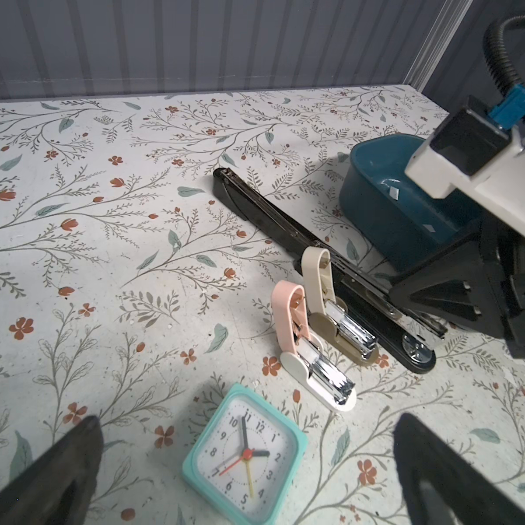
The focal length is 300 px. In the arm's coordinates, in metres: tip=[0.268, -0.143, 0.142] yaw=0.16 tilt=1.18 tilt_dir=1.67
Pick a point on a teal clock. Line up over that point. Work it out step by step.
Teal clock: at (245, 456)
Going straight down, the gripper lands at: (217, 479)
Gap right in the image: about 0.017 m
Gap up in the image: about 0.011 m
Image right, in the arm's axes = (cos(yaw), sin(yaw)) = (cos(0.16), sin(0.16)) = (0.987, 0.159)
Image up, in the arm's axes = (-sin(yaw), cos(yaw)) = (-0.159, 0.987)
Move = gap right * image right + gap up * image up = 0.017 * (0.987, 0.159) + 0.011 * (-0.159, 0.987) = (0.015, 0.014) m
New position = tip + move = (0.268, -0.143) + (0.015, 0.014) = (0.283, -0.129) m
Length of the move = sqrt(0.015^2 + 0.014^2) = 0.021 m
Lined up before moving (within 0.02 m)? 0.021 >= 0.02, so no
